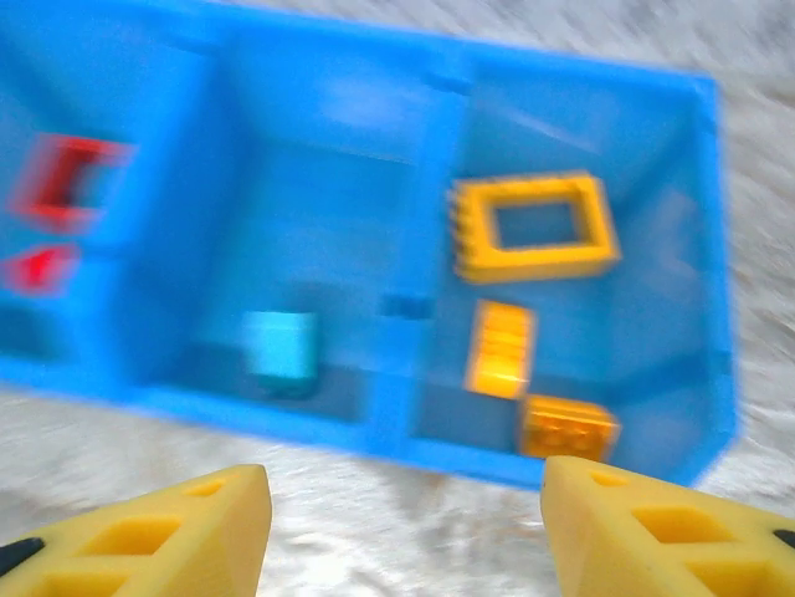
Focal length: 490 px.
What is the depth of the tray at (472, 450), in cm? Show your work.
Actual span ≈ 24.4 cm
Edges: (333, 448), (397, 28)
Apparent span = sqrt((397 - 333)^2 + (448 - 28)^2) = 425 px
Depth = focal length * actual span / apparent span = 490 * 24.4 / 425 = 28.1 cm
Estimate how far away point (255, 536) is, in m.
0.087
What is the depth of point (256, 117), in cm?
35.3
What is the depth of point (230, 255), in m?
0.352
